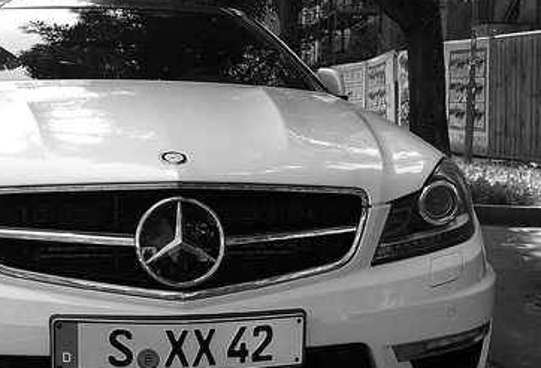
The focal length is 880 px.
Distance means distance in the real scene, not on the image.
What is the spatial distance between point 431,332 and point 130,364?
832 mm

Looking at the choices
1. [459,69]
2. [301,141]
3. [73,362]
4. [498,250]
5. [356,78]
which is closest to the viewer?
[73,362]

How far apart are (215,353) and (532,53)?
11.4 metres

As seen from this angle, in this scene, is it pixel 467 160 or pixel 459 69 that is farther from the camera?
pixel 459 69

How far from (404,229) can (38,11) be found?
2.34 metres

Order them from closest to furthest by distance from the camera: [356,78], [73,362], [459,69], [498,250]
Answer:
[73,362] < [498,250] < [459,69] < [356,78]

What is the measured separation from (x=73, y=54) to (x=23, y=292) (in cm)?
174

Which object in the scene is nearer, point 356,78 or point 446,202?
point 446,202

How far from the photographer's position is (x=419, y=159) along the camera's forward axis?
2.72 m

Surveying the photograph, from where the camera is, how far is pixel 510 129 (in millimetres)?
13277

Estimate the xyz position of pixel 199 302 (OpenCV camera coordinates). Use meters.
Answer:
(-0.18, 0.30, 2.18)

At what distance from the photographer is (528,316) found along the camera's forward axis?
4.45m

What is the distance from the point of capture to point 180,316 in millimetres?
2144

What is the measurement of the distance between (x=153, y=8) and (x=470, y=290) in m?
2.33

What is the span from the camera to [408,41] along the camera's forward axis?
9590 mm

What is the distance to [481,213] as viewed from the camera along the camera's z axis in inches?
301

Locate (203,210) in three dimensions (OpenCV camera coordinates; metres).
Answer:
(-0.17, 0.07, 2.27)

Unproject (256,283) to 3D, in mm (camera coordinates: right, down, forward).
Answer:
(-37, 258, 2272)

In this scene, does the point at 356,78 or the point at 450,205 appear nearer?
the point at 450,205

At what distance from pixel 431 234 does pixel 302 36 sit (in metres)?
14.8

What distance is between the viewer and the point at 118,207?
7.37ft

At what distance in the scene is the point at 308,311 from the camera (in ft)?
7.36

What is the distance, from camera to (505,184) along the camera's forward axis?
27.5 feet
